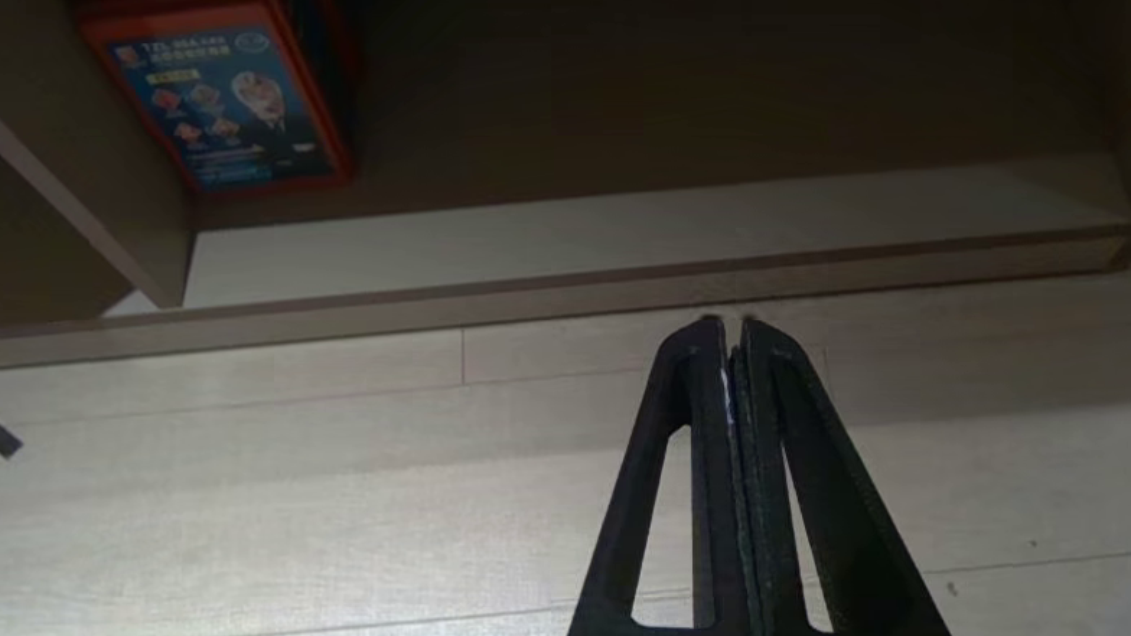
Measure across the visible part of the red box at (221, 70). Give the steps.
True size ≈ 20.1 cm
Endpoints: (113, 80), (358, 58)
Size in pixels = √((358 − 113)² + (80 − 58)²) = 246 px
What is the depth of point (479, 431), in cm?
77.1
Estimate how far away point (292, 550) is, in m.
0.732
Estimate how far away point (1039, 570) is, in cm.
71.8
